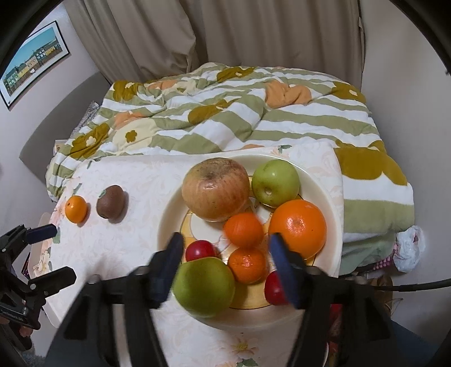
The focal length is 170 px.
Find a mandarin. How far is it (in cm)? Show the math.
Location: (244, 230)
Endpoints: (237, 214), (251, 248)
Apparent size = √((251 − 237)² + (248 − 214)²) = 37 px
Physical size ≈ 3.4 cm
Distance = focal length × physical size / apparent size = 170 × 3.4 / 37 = 15.6 cm
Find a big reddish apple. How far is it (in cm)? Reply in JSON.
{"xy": [216, 189], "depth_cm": 15.7}
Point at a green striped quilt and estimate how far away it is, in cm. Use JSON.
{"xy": [240, 113], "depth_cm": 55.3}
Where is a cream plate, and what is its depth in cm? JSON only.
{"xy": [314, 192], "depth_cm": 17.5}
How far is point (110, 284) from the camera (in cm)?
6.3
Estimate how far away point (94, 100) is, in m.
1.056
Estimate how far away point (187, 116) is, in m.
0.655
